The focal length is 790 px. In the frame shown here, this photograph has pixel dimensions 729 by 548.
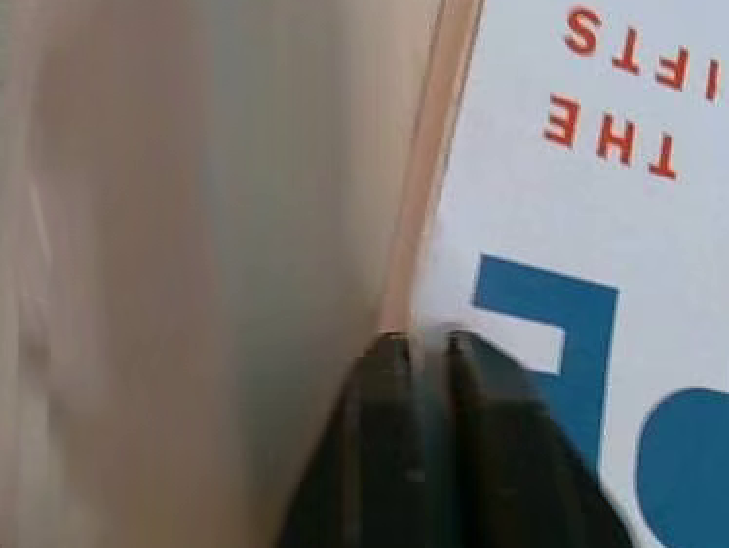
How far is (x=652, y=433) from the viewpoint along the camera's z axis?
11.3 cm

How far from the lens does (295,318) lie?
0.11 metres

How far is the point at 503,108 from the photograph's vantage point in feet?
0.37

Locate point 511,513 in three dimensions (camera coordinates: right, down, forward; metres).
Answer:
(0.013, 0.022, 0.072)

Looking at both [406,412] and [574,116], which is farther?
[574,116]

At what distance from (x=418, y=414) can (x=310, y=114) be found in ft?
0.16

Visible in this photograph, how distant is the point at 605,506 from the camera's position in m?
0.08

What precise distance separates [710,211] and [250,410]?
0.07 m

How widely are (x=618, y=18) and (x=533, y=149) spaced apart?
2.6cm

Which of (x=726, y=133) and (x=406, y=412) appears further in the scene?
(x=726, y=133)

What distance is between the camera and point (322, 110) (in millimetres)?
110

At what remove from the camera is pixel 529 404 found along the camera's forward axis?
0.281ft

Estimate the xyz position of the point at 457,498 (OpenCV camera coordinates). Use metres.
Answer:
(0.010, 0.023, 0.081)

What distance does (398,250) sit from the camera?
0.11 meters

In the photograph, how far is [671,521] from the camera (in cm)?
11.1

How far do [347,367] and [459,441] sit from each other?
1.9 cm

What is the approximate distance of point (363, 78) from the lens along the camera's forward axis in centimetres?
11.1

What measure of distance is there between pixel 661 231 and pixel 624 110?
0.062 feet

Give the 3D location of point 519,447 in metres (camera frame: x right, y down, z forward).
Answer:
(0.015, 0.017, 0.078)
